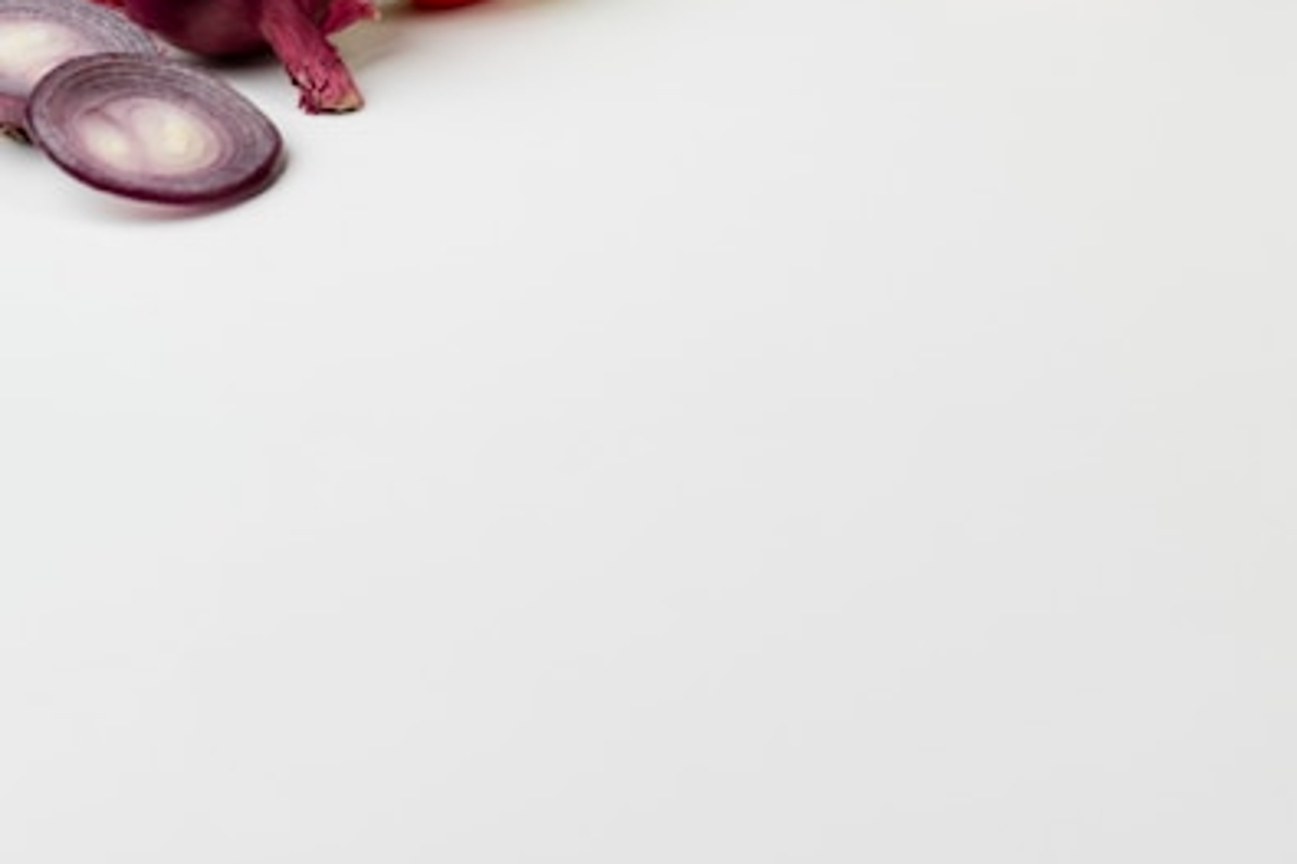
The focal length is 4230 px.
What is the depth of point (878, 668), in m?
0.90
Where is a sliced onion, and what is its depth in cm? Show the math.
Position in the image: (152, 129)
Endpoints: (31, 100), (284, 159)
Span in pixels = sqrt((284 - 31)^2 + (159 - 100)^2) = 260 px
Physical span: about 6.6 cm
Distance = focal length * physical span / span in pixels = 4230 * 6.6 / 260 = 107.4 cm
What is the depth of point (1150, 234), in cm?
105.1
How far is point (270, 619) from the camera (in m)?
0.91
